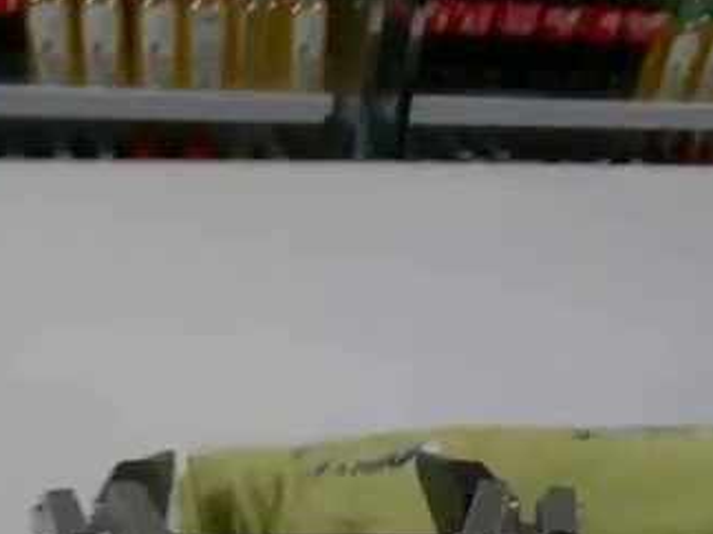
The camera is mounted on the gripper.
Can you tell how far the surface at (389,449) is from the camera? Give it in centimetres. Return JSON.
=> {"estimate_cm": 28.0}
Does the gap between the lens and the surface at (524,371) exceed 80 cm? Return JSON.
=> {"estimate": false}
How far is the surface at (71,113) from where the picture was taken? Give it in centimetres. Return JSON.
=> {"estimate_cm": 97.8}
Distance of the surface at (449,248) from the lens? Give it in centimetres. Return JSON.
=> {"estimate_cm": 48.0}
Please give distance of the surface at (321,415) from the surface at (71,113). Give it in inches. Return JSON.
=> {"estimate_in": 32.3}
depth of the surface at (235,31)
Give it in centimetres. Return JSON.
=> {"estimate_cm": 102.9}
